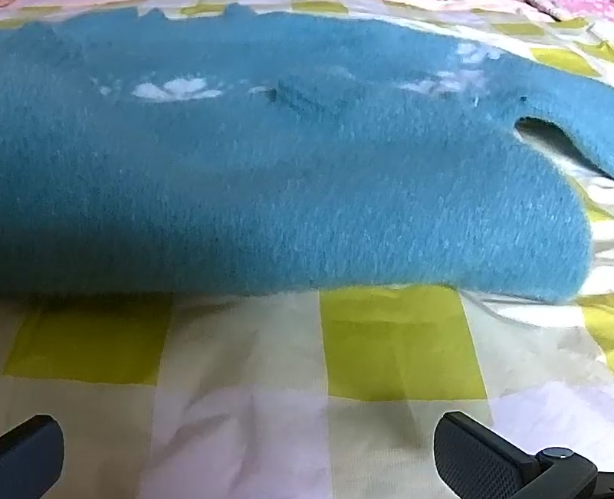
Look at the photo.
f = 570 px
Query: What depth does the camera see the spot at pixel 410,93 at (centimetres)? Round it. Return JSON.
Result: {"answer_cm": 26}
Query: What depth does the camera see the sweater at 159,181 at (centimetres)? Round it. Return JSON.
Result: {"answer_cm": 17}
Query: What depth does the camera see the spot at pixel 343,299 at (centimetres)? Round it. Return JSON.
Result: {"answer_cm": 21}
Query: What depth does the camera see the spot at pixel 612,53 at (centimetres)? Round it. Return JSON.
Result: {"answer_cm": 58}
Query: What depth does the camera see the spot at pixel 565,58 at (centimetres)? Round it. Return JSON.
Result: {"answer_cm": 49}
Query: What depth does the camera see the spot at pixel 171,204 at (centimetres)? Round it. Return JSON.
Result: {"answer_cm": 17}
